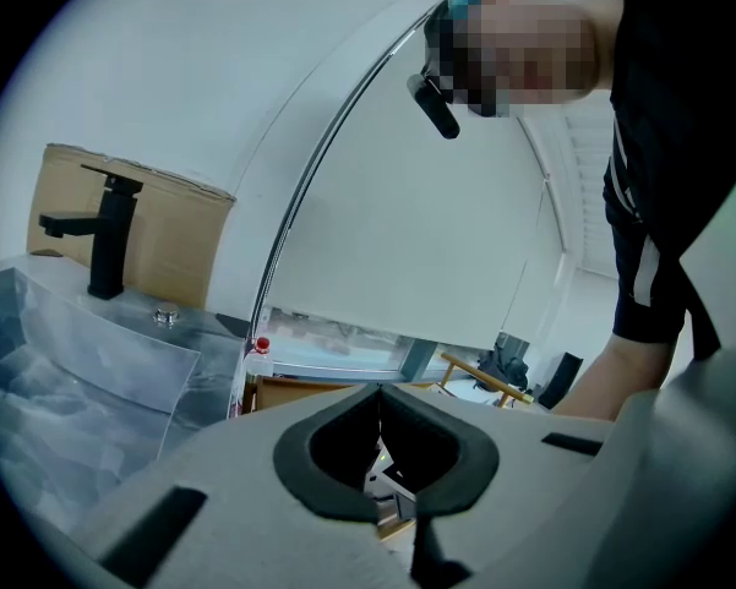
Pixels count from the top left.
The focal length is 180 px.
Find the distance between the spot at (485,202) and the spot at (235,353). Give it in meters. about 1.240 meters
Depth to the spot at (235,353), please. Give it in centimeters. about 21.3 centimeters
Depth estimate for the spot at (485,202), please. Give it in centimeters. about 88.2 centimeters
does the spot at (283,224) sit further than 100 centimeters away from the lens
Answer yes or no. no
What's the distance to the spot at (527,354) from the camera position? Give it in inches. about 85.7 inches
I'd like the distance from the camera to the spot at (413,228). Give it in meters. about 0.705 meters
